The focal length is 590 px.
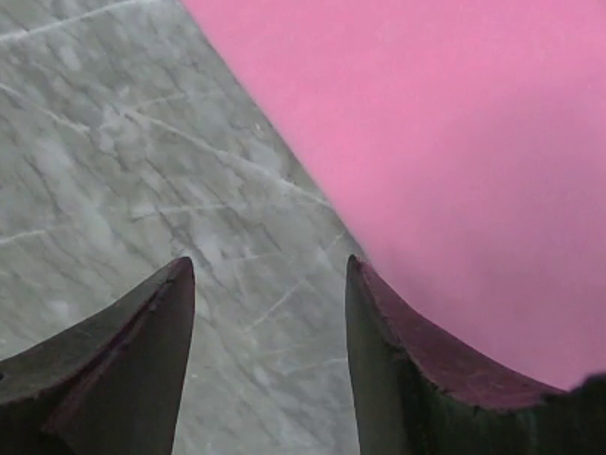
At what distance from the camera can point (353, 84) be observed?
188 mm

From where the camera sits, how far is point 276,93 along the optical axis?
194 millimetres

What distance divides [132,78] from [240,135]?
0.044 m

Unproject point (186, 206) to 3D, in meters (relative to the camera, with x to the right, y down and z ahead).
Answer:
(-0.044, -0.008, 0.220)

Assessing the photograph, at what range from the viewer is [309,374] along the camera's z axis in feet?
0.776

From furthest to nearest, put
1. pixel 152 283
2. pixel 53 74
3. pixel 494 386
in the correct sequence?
pixel 53 74 → pixel 152 283 → pixel 494 386

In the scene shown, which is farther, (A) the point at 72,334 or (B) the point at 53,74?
(B) the point at 53,74

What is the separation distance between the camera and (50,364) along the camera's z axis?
0.083 meters

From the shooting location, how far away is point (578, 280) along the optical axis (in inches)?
7.88

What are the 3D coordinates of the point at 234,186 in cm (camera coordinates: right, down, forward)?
(-2.5, -1.5, 21.3)

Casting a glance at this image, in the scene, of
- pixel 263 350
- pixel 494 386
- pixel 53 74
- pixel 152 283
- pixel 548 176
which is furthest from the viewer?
pixel 263 350

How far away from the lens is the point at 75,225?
23.4cm

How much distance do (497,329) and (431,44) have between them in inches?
4.03

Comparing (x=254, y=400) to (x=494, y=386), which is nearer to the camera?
(x=494, y=386)

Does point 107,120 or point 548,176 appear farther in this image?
point 107,120

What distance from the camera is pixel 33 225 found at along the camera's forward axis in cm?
23.8

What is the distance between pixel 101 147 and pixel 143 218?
31mm

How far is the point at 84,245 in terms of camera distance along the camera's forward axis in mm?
237

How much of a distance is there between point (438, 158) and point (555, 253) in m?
0.050

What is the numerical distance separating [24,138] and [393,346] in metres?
0.188

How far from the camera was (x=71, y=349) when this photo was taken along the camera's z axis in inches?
3.48

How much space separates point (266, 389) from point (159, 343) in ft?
0.459

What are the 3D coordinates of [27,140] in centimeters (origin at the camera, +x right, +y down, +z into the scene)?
(-10.7, -3.4, 22.4)
